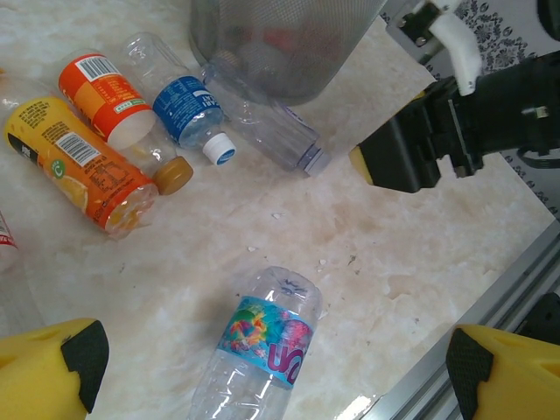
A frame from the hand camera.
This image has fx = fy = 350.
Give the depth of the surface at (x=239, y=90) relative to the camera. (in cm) 43
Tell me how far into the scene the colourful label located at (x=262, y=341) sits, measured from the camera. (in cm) 26
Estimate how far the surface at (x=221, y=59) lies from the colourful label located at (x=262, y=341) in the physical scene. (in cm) 33
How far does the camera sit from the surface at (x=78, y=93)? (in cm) 32
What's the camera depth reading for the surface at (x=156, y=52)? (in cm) 36
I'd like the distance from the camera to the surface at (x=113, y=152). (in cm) 30
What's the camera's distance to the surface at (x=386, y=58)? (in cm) 60
